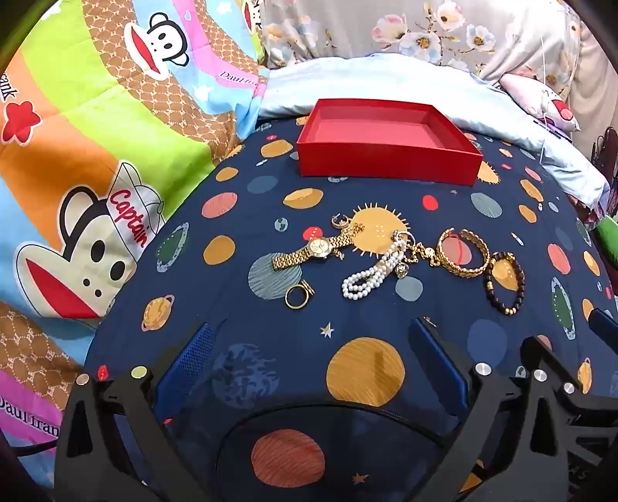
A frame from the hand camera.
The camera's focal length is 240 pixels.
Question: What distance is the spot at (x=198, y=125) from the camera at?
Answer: 37.1 centimeters

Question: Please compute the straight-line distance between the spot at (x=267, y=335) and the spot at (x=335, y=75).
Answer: 83.8 centimeters

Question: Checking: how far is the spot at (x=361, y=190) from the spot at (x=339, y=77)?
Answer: 61.4 centimeters

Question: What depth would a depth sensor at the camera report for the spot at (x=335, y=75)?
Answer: 65.8 centimeters

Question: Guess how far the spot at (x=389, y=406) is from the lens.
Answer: 12.7 centimeters

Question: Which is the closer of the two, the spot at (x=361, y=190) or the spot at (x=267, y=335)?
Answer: the spot at (x=267, y=335)

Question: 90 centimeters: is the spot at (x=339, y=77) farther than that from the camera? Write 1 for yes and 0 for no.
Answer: 0

